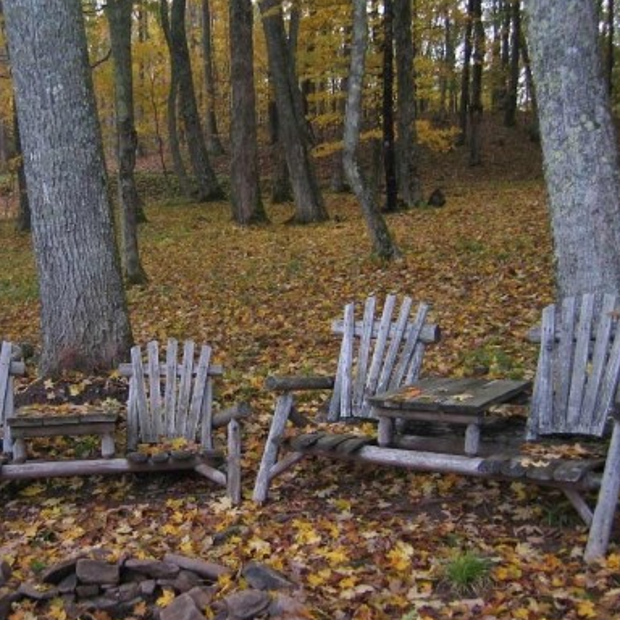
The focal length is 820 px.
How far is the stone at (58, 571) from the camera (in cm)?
432.0
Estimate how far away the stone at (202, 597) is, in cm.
394.3
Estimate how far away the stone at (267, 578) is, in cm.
399.9
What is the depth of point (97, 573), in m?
4.250
